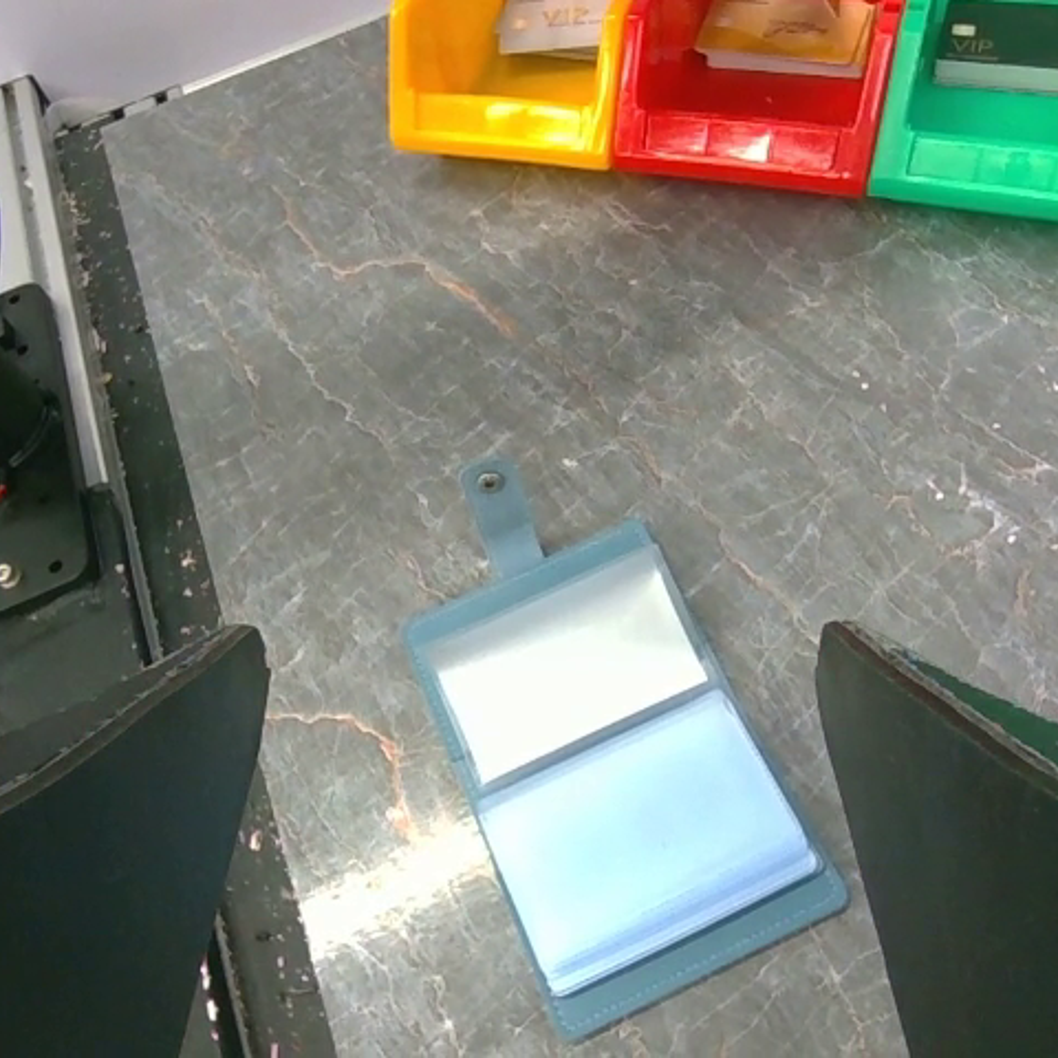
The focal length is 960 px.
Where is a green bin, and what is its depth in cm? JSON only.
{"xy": [997, 153], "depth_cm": 40.6}
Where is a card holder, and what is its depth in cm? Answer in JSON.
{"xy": [660, 860], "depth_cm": 31.3}
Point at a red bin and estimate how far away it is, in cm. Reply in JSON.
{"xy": [763, 131], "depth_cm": 43.5}
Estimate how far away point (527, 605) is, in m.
0.34
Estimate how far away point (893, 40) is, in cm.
40.3
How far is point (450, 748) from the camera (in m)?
0.35
